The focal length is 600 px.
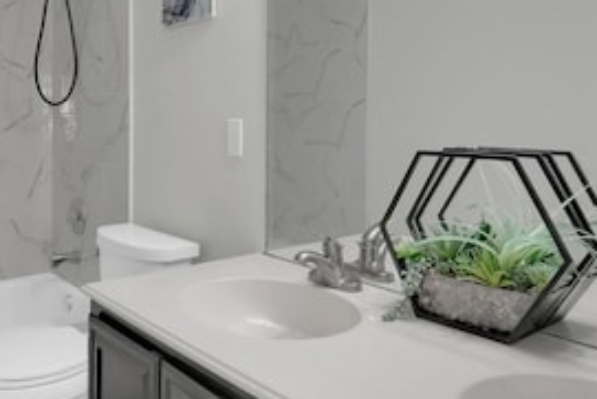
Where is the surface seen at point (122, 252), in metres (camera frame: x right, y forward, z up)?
(-0.61, 2.03, -0.17)

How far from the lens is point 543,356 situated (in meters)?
1.03

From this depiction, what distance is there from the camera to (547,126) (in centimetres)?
115

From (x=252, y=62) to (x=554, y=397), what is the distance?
1.16m

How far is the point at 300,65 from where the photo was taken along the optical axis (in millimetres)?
1609

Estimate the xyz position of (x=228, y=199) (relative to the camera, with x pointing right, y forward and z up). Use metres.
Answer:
(-0.23, 1.89, 0.01)

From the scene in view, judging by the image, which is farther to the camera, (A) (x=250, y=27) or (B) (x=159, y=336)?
(A) (x=250, y=27)

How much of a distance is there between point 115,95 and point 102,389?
1.40m

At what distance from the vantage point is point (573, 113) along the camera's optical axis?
1.11 m

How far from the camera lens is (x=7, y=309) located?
9.39ft

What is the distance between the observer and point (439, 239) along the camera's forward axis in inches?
45.9

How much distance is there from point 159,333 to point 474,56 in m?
0.82

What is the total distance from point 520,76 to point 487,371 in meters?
0.55

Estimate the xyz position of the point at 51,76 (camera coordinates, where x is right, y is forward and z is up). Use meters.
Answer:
(-1.29, 2.91, 0.64)

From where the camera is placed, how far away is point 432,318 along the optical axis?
1163mm

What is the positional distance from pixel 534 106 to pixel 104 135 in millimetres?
1860

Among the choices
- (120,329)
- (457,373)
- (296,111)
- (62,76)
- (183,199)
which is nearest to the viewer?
(457,373)

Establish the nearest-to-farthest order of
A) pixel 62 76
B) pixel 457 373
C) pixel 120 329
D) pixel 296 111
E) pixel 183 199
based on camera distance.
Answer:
pixel 457 373
pixel 120 329
pixel 296 111
pixel 183 199
pixel 62 76

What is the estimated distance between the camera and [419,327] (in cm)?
115

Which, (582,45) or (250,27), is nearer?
(582,45)

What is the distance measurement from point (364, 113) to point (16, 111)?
212 cm

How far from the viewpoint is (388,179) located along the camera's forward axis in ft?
4.65
